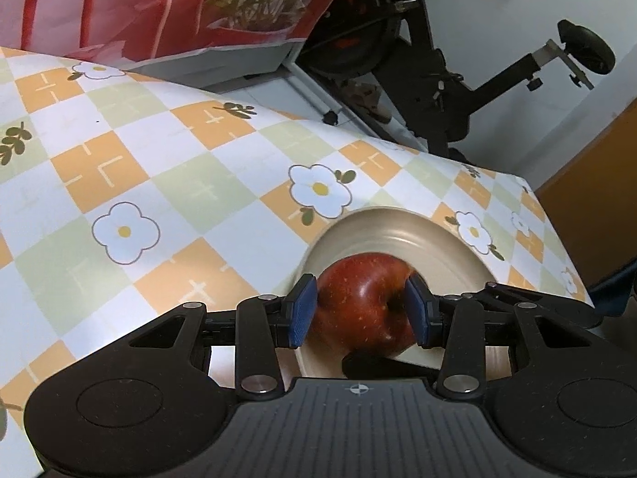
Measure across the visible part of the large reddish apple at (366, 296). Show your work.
True span ≈ 4.5 cm
Edge pixels: (361, 349), (372, 252)
Span in pixels = √((372 − 361)² + (349 − 252)²) = 98 px
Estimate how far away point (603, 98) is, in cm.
101.4
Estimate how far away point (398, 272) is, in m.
0.15
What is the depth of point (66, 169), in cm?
15.9
